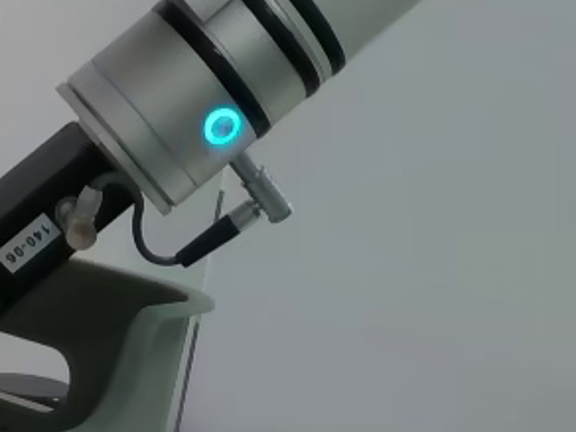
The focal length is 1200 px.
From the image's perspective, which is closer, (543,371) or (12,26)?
(12,26)

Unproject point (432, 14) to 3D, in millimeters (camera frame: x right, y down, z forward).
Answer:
(112, -155, 926)

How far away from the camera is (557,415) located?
89.5 centimetres

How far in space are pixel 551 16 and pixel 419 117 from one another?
0.12 meters

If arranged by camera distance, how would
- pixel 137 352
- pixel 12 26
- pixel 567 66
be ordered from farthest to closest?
pixel 567 66, pixel 12 26, pixel 137 352

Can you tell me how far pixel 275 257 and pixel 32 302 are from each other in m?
0.48

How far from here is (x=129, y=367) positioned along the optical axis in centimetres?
37.8

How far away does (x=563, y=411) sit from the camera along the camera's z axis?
0.89 meters

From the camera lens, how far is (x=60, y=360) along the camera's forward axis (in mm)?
804

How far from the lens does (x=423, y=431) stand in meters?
0.93

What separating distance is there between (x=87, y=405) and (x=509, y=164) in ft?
1.69

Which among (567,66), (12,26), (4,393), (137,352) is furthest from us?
(567,66)

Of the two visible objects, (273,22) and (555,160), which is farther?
(555,160)

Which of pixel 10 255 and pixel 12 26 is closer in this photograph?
pixel 10 255

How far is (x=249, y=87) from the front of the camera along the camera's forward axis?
415mm

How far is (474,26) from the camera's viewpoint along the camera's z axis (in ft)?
3.00

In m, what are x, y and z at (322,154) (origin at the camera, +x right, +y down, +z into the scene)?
(0.027, -0.049, 0.952)

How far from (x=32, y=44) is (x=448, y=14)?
34.6 centimetres

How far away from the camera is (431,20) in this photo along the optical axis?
3.039 ft

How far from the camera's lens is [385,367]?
0.94 metres

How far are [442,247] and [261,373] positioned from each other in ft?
0.59

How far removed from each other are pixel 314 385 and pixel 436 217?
16.6 centimetres

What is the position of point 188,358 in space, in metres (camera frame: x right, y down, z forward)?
(-0.082, 0.117, 0.986)
